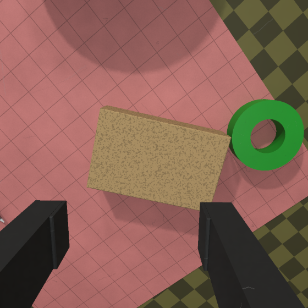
[INFO] the box near (156, 158) depth estimate: 24 cm
[INFO] the point at (286, 79) camera depth: 26 cm
[INFO] camera-nearest of the point at (276, 12) and the point at (260, 195): the point at (276, 12)
[INFO] depth of the point at (71, 293): 31 cm
[INFO] straight-line distance the box near (156, 158) to the point at (98, 258): 15 cm
